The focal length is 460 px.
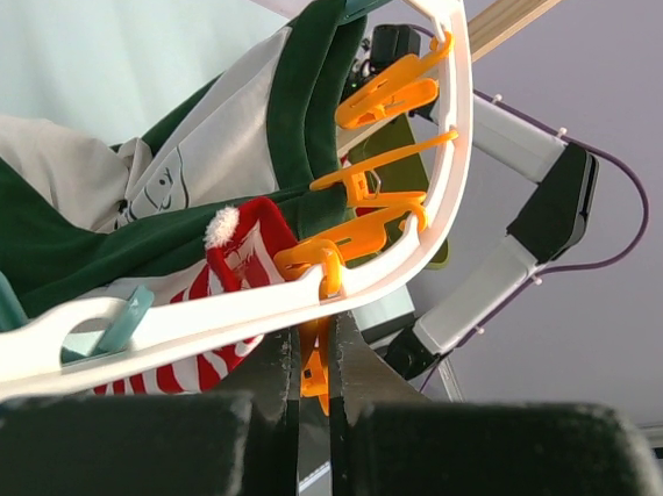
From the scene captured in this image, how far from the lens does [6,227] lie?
0.34m

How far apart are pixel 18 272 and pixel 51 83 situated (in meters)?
0.31

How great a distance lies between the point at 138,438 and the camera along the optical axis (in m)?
0.03

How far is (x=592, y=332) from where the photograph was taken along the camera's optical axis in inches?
32.55

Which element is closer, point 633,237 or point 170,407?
point 170,407

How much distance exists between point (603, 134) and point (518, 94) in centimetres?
17.3

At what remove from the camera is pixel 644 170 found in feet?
2.52

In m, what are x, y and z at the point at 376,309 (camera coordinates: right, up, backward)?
(0.083, -0.122, -0.867)

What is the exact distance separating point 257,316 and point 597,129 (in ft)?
2.89

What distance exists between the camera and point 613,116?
2.608 ft

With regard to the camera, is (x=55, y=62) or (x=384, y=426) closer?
(x=384, y=426)

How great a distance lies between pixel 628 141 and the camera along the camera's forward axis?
78.2 centimetres

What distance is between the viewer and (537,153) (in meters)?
0.55

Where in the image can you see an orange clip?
[316, 371]

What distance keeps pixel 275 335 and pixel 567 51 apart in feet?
3.05

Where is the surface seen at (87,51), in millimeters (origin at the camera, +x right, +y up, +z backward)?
(-326, 261, -594)

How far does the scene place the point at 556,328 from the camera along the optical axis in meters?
0.86

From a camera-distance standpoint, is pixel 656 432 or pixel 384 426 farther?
pixel 656 432
